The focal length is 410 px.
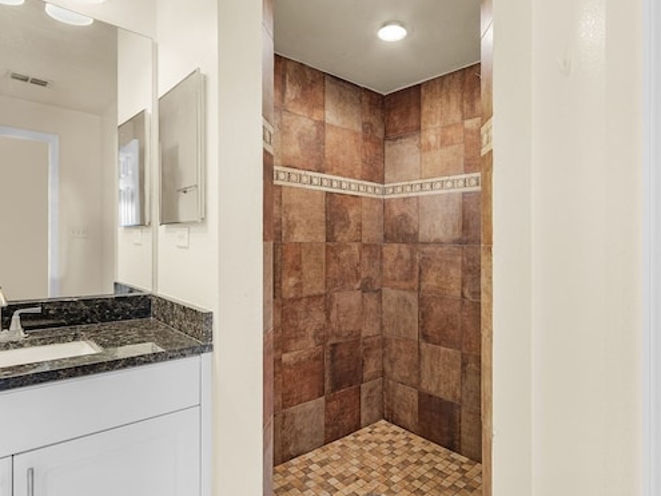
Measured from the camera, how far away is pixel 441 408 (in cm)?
257

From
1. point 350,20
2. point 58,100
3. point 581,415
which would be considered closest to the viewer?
point 581,415

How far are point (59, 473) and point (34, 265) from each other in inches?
32.2

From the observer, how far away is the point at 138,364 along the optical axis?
1.29 m

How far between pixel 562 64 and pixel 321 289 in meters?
1.87

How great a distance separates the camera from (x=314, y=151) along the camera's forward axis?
257 cm

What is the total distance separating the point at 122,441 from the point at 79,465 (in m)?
0.11

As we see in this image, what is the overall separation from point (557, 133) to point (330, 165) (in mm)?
1755

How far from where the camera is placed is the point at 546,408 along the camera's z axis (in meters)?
1.04

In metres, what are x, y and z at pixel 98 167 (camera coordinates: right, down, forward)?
(-0.98, -0.34, 1.78)

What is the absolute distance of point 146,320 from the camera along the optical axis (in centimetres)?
182

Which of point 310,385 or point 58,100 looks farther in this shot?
point 310,385

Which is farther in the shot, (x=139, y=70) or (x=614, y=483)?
(x=139, y=70)

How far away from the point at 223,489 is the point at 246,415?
10.4 inches

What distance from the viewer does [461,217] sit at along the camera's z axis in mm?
2457

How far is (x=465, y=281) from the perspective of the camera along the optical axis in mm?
2435

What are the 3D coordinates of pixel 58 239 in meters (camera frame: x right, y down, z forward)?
(-1.08, -0.03, 1.69)

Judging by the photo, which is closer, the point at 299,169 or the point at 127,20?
the point at 127,20

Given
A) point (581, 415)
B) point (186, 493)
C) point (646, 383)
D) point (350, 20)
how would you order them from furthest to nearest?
point (350, 20) → point (186, 493) → point (581, 415) → point (646, 383)

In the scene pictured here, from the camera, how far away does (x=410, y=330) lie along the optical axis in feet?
9.06

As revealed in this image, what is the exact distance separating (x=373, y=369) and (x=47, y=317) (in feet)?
6.45

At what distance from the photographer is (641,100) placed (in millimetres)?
780

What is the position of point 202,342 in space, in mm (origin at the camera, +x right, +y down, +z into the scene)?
(-441, 329, 1444)
